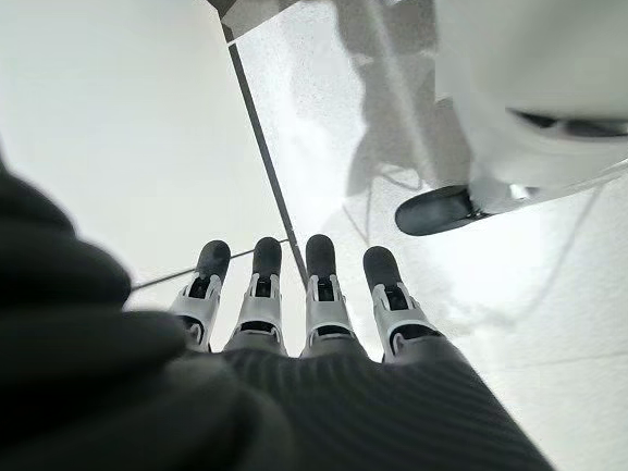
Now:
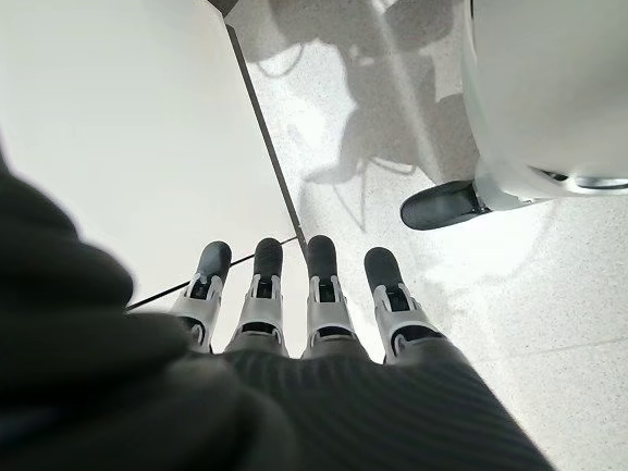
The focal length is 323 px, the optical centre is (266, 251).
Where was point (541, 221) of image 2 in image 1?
[538, 228]
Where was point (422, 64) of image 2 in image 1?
[419, 68]
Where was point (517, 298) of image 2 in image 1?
[513, 308]
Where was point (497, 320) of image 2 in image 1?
[493, 330]
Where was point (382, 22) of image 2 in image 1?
[379, 24]
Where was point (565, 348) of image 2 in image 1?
[563, 361]
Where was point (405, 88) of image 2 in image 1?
[401, 91]
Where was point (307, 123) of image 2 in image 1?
[302, 125]
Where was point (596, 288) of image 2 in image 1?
[596, 299]
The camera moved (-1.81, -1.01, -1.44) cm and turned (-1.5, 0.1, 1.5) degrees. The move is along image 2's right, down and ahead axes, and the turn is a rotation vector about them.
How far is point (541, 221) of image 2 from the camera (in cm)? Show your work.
In image 1: (538, 228)
Lens distortion: small
With the camera's turn undone = (538, 228) rotated by (1.5, -0.1, -1.5) degrees = (537, 212)
Shift in y = 212 - 221 = -9 px, too small to triangulate
Depth ~ 48.8 cm
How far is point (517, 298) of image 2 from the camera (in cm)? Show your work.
In image 1: (513, 308)
Lens distortion: small
With the camera's turn undone = (513, 308) rotated by (1.5, -0.1, -1.5) degrees = (512, 293)
Shift in x = 512 - 517 = -5 px, too small to triangulate
Depth ~ 51.2 cm
